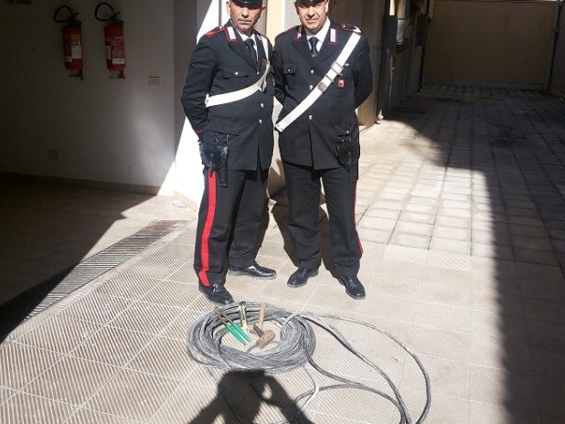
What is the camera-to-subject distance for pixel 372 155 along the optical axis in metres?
8.03

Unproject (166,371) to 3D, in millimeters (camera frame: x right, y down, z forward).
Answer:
(-538, 742, 2768)

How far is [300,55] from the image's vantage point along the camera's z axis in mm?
3347

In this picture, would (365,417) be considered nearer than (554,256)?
Yes

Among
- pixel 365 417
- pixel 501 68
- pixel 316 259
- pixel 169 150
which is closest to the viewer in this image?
pixel 365 417

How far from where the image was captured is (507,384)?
2729 millimetres

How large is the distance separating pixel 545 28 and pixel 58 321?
21.9 m

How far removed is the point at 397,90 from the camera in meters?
14.1

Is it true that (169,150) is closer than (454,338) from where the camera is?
No

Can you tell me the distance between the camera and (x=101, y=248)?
4.37 meters

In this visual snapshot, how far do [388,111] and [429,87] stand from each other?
9212 millimetres

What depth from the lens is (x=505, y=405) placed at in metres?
2.58

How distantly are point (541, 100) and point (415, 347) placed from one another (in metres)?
15.9

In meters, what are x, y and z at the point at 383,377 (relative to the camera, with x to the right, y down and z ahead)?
(0.48, 0.78, 2.76)

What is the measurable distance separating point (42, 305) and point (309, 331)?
1.55 metres

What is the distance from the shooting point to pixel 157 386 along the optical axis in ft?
8.69

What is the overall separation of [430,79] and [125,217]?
766 inches

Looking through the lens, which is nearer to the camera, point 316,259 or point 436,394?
point 436,394

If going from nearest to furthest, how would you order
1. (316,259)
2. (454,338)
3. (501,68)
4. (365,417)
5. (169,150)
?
(365,417)
(454,338)
(316,259)
(169,150)
(501,68)

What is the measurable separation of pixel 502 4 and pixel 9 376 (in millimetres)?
22497

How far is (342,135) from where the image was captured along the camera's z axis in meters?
3.41

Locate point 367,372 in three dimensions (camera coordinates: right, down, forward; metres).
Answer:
(0.41, 0.77, 2.81)

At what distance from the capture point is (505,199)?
5931 millimetres
